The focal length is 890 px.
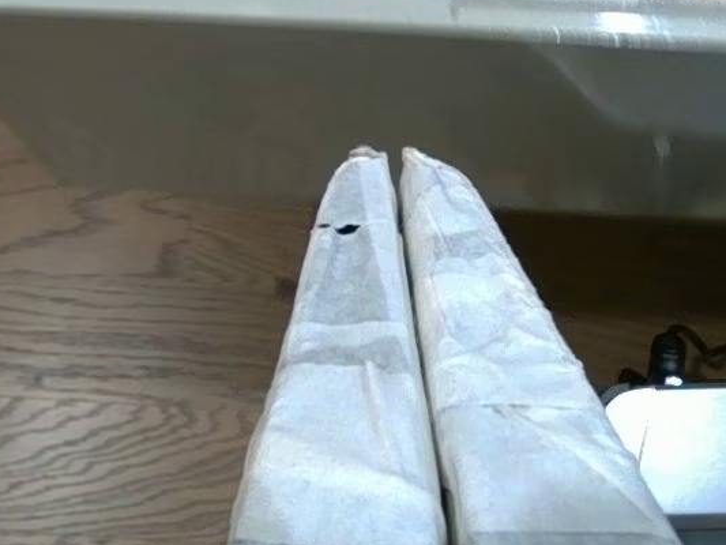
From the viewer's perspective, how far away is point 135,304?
939mm

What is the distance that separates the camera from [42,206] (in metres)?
0.958

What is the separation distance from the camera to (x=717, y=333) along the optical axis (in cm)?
94.3

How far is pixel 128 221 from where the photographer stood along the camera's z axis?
37.76 inches

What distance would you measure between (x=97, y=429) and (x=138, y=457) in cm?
5.1

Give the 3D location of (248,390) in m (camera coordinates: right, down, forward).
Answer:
(-0.118, 0.120, 0.915)

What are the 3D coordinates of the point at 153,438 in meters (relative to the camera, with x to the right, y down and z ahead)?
(-0.215, 0.169, 0.909)

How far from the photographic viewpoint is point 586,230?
957mm

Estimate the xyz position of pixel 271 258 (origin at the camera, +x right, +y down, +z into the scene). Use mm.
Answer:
(-99, -16, 955)

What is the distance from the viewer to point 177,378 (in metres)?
0.924

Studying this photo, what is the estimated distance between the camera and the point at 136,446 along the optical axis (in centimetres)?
90.6

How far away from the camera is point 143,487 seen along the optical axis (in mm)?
897

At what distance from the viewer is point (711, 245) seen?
3.154 ft
